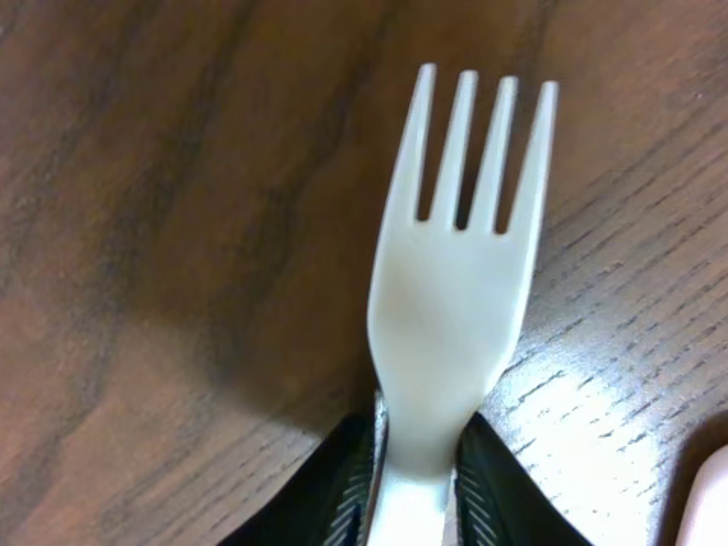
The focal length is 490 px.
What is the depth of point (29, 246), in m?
0.085
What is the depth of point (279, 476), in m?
0.100
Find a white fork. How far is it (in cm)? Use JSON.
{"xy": [451, 275], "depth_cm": 7.9}
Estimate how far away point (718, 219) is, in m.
0.081
